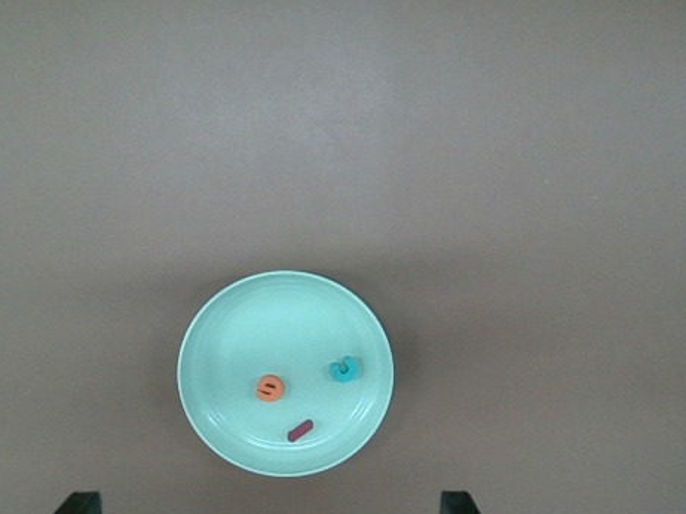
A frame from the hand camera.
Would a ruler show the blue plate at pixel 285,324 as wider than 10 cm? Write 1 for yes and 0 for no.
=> 1
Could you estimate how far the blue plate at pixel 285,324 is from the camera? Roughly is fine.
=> I'd estimate 54 cm.
